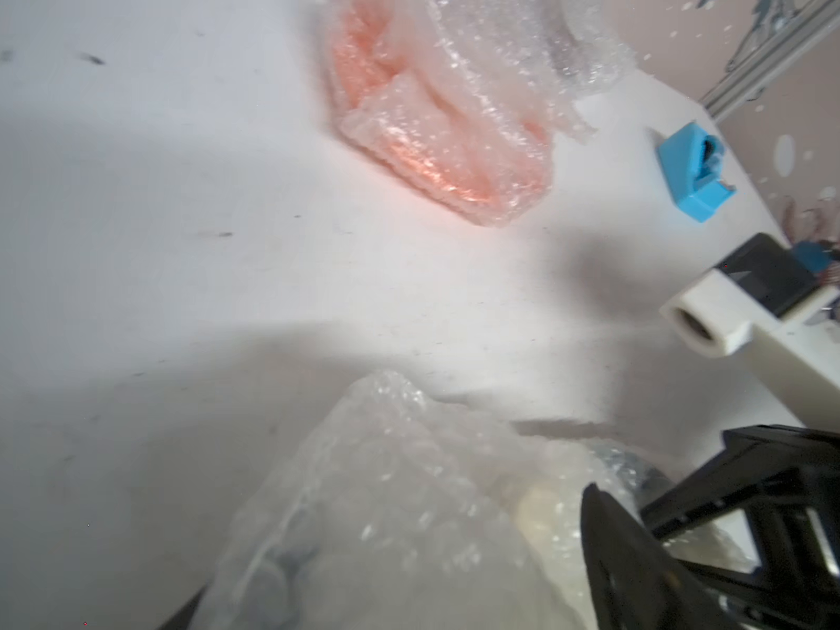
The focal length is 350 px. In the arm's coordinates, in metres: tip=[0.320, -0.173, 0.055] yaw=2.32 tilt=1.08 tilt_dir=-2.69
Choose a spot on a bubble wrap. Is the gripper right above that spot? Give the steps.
Bubble wrap: at (458, 82)
Where the gripper would land: (396, 515)
Offset right in the picture ≈ -0.004 m
Offset up in the picture ≈ 0.165 m
Picture right, in the arm's axes = (cos(yaw), sin(yaw)) = (cos(2.32), sin(2.32)) = (-0.681, 0.732)
Picture up, in the arm's axes = (-sin(yaw), cos(yaw)) = (-0.732, -0.681)
Move = offset right × picture right + offset up × picture up = -0.004 × (-0.681, 0.732) + 0.165 × (-0.732, -0.681) = (-0.118, -0.115) m
Goal = tip + move = (0.320, -0.173) + (-0.118, -0.115) = (0.202, -0.288) m
Distance to move = √((-0.118)² + (-0.115)²) = 0.165 m
Lined up (within 0.02 m)? 0.165 ≥ 0.02, so no
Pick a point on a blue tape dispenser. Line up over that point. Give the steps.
Blue tape dispenser: at (693, 151)
Where the gripper would land: (396, 515)
Offset right in the picture ≈ 0.301 m
Offset up in the picture ≈ 0.329 m
Picture right, in the arm's axes = (cos(yaw), sin(yaw)) = (cos(2.32), sin(2.32)) = (-0.681, 0.732)
Picture up, in the arm's axes = (-sin(yaw), cos(yaw)) = (-0.732, -0.681)
Move = offset right × picture right + offset up × picture up = 0.301 × (-0.681, 0.732) + 0.329 × (-0.732, -0.681) = (-0.446, -0.004) m
Goal = tip + move = (0.320, -0.173) + (-0.446, -0.004) = (-0.126, -0.177) m
Distance to move = √((-0.446)² + (-0.004)²) = 0.446 m
Already lined up (within 0.02 m)? 0.446 ≥ 0.02, so no
